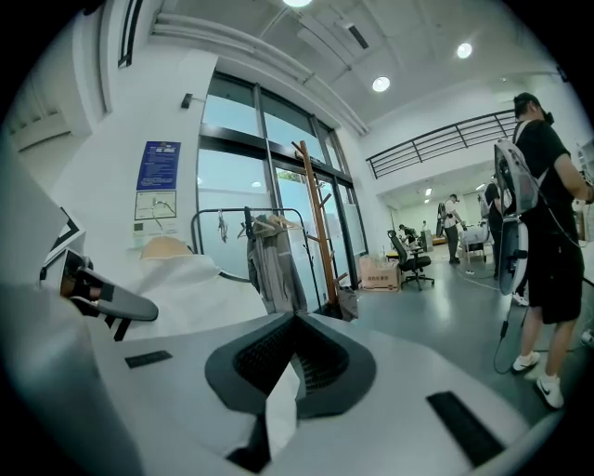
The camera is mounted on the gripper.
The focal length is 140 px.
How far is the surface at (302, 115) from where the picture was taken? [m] It's about 2.788 metres away.
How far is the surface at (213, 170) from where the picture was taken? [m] It's about 1.300 metres away.
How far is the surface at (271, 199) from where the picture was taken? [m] It's about 1.710 metres away.
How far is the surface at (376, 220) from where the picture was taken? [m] It's about 3.435 metres away.
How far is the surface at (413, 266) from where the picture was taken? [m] It's about 2.050 metres away.
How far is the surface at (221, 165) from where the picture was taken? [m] It's about 1.365 metres away.
